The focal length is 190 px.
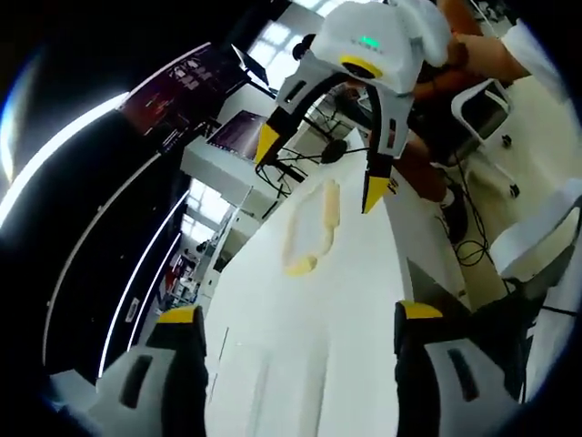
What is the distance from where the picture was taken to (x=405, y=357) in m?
0.053

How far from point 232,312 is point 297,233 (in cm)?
38.9

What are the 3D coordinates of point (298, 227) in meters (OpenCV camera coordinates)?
(0.006, 0.022, 0.450)

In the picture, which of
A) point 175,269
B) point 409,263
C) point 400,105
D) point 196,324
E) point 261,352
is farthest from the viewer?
point 175,269

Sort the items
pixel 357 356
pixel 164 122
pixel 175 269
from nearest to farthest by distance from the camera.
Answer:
pixel 357 356 < pixel 164 122 < pixel 175 269

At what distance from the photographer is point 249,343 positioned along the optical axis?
0.350 metres

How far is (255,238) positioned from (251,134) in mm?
457

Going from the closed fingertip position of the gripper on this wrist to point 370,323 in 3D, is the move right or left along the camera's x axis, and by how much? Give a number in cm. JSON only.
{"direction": "right", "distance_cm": 7.7}

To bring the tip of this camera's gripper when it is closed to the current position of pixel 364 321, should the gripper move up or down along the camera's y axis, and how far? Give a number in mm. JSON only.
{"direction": "down", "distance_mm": 56}

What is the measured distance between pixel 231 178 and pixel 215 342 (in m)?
3.930

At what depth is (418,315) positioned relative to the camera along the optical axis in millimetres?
73

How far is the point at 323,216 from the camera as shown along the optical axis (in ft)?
1.141

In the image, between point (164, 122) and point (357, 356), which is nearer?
point (357, 356)

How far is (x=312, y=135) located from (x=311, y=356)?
270.4 centimetres

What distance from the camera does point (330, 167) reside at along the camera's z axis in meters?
0.475

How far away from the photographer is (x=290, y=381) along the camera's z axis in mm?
192

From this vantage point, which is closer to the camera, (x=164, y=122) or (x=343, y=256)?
(x=343, y=256)

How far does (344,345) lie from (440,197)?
28.72 inches

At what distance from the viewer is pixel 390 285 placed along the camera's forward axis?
16.6cm

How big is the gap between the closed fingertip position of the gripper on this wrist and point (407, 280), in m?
0.117

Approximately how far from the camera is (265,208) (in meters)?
4.342

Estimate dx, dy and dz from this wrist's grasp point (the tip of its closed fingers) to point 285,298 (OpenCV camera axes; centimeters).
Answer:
(-1.8, 9.9, 21.1)

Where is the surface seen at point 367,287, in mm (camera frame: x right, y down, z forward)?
(79, 77, 192)

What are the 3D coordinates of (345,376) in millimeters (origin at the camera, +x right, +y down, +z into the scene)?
(49, 160, 140)

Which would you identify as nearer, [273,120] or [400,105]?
[400,105]

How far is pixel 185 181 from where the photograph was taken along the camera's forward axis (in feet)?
15.769

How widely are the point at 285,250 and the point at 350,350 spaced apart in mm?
307
